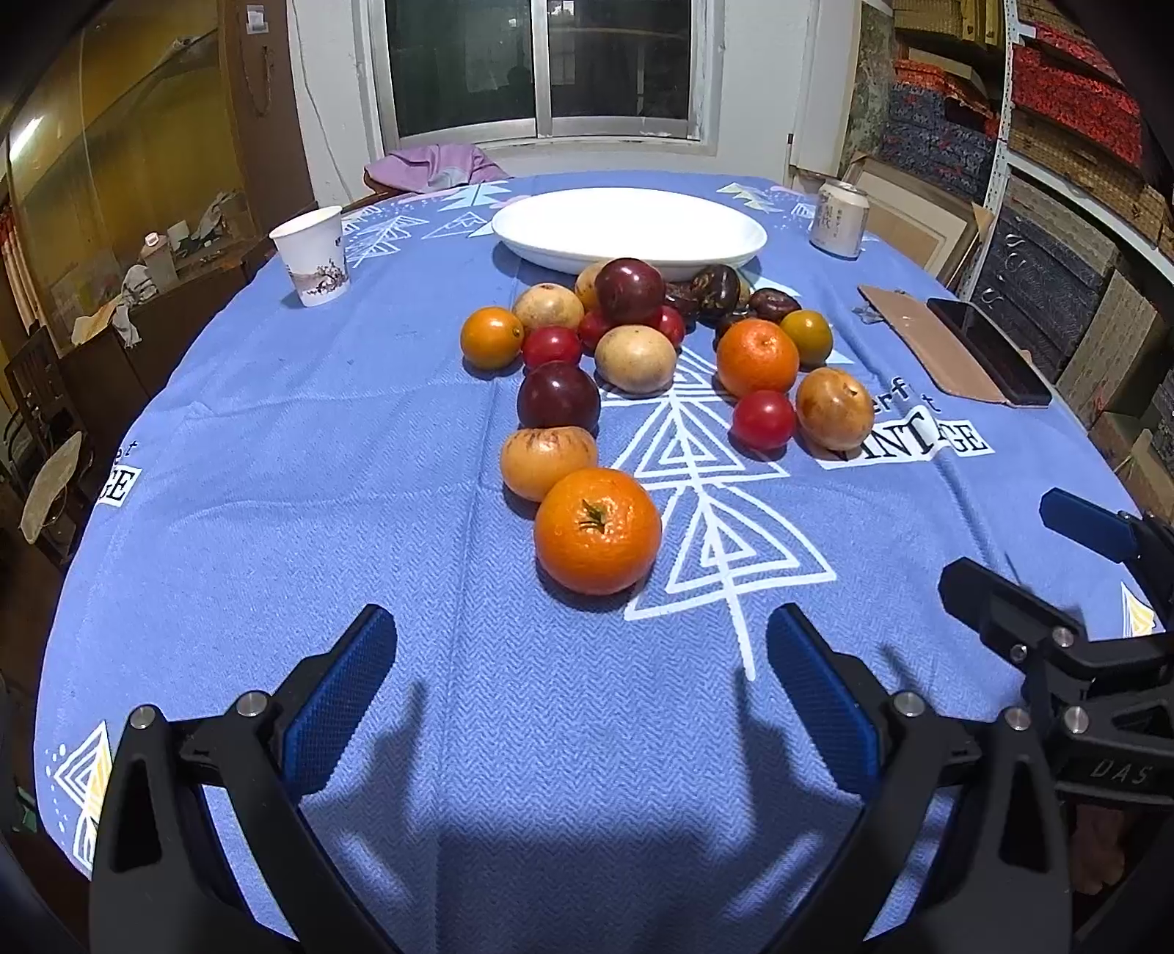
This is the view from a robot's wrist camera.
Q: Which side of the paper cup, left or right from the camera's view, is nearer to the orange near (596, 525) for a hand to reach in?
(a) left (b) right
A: b
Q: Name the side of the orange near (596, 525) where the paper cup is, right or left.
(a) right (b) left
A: b
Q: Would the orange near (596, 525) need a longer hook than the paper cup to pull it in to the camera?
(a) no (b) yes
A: a
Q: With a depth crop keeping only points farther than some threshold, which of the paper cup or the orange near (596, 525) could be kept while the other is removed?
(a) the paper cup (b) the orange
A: a
